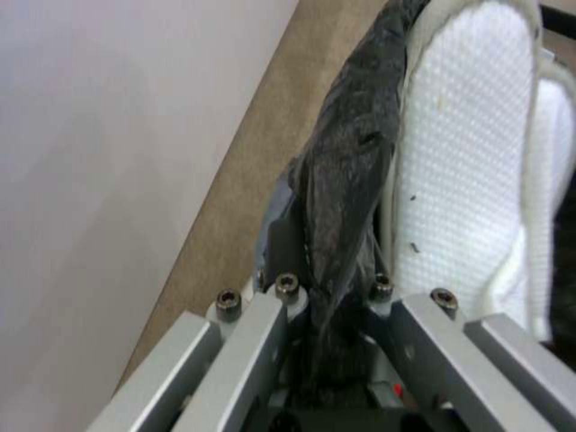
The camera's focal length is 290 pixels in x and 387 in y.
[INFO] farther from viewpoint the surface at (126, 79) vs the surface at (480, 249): The surface at (126, 79)
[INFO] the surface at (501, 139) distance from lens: 132 mm
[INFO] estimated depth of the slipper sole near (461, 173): 132 mm
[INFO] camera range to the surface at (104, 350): 398 mm
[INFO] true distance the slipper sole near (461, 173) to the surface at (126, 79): 299 mm
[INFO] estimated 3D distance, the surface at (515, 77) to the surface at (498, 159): 29 mm
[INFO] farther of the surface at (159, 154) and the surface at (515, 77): The surface at (159, 154)
